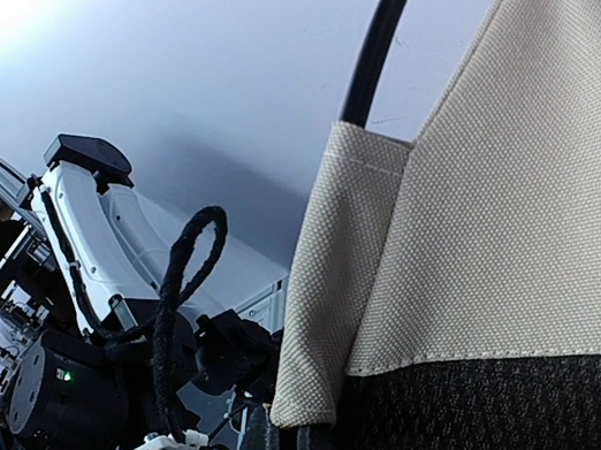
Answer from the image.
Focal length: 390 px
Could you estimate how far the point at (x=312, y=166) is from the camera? Approx. 53 cm.
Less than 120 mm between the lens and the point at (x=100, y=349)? No.
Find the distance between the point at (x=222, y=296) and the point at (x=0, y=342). Approx. 221 cm.
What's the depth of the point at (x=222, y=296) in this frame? Approx. 69 cm.
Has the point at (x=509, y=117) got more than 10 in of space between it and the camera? No.
